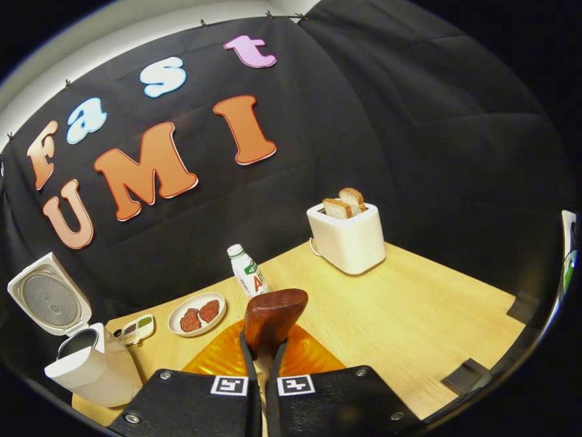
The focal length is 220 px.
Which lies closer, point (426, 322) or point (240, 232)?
point (426, 322)

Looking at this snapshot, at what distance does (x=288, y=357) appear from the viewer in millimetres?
85

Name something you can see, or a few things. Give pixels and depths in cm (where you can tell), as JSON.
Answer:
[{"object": "bottle", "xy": [249, 273], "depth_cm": 46.4}, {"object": "cooker", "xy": [90, 372]}, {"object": "toaster", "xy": [348, 240], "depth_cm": 44.6}, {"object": "small tray", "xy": [136, 329], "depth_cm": 47.9}, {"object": "spoon", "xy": [272, 315], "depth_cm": 8.6}, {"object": "plate", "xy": [197, 314], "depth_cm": 51.4}]

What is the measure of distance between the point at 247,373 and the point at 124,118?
0.901 meters

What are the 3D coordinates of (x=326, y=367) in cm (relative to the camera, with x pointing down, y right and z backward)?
(7.8, 2.0, -7.5)

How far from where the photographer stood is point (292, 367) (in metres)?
0.076

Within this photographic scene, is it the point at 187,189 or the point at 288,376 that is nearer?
the point at 288,376

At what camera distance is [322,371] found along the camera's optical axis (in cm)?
7.2

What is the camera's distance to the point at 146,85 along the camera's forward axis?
0.515 meters

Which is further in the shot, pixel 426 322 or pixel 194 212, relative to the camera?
pixel 194 212

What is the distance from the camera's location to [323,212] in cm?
55.6

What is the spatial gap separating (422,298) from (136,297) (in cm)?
102.4

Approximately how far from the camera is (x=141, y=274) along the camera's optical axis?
0.681 meters

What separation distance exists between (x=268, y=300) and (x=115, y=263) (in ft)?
2.956

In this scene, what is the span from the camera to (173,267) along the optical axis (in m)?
0.718

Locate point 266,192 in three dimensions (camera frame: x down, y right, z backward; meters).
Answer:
(-0.107, -0.088, -0.763)

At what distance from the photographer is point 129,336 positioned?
44.2 centimetres

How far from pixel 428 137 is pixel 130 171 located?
3.526ft
